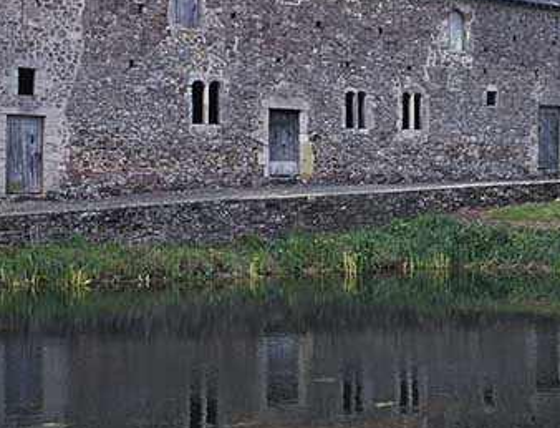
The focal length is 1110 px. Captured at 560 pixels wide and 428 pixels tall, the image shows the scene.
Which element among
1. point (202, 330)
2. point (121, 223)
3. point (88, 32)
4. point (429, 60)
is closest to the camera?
point (202, 330)

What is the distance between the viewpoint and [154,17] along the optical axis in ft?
77.7

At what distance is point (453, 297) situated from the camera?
1697 cm

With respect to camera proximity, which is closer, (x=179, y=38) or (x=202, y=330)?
(x=202, y=330)

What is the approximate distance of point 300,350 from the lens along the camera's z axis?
13.0 meters

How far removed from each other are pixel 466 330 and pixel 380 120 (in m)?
13.6

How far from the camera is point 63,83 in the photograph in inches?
898

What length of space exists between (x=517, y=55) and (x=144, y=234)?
14.2 meters

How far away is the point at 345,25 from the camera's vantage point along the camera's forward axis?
26.4m

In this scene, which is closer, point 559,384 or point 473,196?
point 559,384

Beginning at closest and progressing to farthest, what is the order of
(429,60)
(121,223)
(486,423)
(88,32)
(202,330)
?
(486,423)
(202,330)
(121,223)
(88,32)
(429,60)

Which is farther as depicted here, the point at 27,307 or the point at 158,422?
the point at 27,307

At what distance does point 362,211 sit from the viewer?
21.4m

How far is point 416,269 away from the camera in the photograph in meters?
19.9

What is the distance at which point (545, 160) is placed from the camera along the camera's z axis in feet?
100

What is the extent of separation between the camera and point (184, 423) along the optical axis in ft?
31.6

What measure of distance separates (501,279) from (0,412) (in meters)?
10.8

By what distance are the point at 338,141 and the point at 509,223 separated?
6553 millimetres

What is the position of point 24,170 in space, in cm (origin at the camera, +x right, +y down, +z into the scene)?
(-506, -89, 2265)

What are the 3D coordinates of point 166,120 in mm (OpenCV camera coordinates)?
(-2405, -2012, 24010)

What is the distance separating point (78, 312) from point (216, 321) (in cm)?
195

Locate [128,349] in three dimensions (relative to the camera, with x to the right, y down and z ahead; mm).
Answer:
(-1730, 1551, 13083)

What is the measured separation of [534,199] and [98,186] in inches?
367
